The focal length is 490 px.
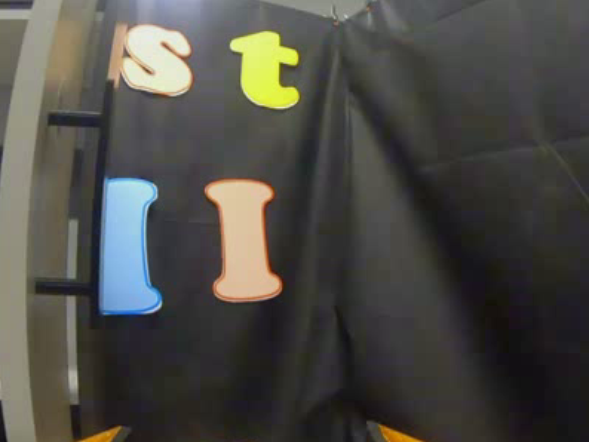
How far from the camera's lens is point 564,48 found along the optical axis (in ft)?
2.32

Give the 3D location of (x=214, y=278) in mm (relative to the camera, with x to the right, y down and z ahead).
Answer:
(-172, 140, 999)

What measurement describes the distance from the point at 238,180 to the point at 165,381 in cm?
53.7

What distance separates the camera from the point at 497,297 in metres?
0.81

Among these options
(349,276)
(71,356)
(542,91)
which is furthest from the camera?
(349,276)

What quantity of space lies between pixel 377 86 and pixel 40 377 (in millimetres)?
1129

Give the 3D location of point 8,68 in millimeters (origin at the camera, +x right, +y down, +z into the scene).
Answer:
(-421, -264, 578)

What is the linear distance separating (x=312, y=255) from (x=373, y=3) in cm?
82.8

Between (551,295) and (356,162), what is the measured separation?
63.2 cm

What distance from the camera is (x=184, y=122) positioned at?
1037 mm

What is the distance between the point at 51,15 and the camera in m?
0.19

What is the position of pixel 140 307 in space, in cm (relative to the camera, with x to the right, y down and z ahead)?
(-28.5, 18.3, 82.8)

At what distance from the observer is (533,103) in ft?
2.52

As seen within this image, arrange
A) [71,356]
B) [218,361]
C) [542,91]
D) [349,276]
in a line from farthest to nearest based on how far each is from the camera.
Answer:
[349,276] → [218,361] → [542,91] → [71,356]

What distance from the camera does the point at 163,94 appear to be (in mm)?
1021

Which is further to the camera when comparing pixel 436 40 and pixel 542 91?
pixel 436 40

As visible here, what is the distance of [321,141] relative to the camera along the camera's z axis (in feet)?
4.03

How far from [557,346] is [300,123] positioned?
86.3cm

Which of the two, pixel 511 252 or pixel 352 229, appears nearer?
pixel 511 252

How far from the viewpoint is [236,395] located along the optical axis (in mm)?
989

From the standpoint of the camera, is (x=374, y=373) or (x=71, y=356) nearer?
(x=71, y=356)

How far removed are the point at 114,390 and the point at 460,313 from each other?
2.313ft

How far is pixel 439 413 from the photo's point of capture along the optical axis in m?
0.85
